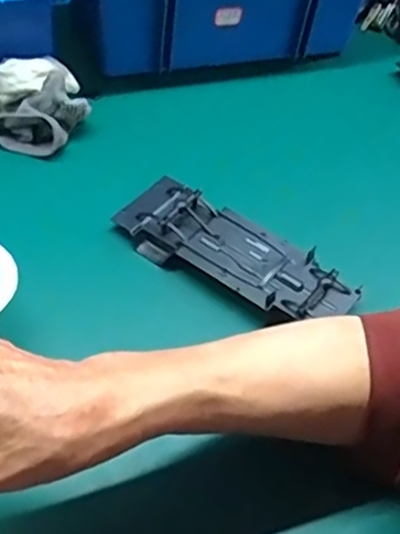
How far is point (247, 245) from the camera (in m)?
0.520
